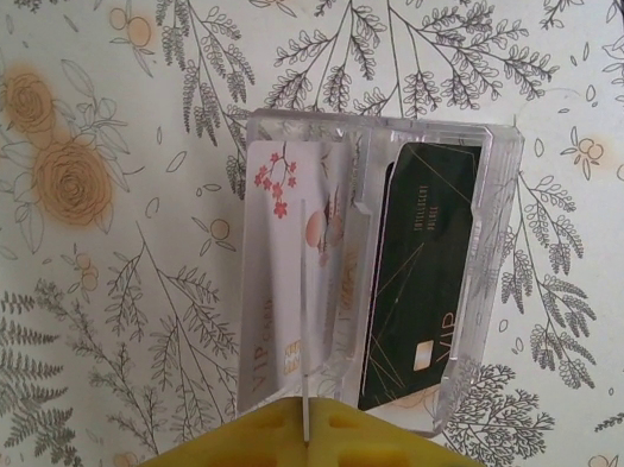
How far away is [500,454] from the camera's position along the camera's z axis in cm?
20.0

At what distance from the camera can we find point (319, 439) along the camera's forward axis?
71mm

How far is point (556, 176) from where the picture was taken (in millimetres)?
173

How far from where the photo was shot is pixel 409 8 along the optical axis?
0.564ft

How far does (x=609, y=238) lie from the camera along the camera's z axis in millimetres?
174

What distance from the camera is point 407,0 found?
17.2 cm

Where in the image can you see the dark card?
(426, 285)

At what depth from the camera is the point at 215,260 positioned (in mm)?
209

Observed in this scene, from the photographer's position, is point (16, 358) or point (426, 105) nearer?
point (426, 105)

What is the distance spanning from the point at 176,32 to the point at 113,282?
0.12 m

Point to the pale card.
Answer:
(276,285)

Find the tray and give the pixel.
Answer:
(378, 126)

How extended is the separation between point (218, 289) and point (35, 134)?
0.375 feet

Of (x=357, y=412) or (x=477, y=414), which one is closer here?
(x=357, y=412)

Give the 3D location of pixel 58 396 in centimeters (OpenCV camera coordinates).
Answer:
(-14.0, 9.0, 24.7)

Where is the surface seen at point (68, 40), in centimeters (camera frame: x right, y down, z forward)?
(-10.8, -8.5, 20.3)

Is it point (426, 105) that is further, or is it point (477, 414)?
point (477, 414)

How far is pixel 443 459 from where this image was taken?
6.5cm

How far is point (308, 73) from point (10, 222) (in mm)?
169

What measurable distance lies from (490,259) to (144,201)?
0.15 meters
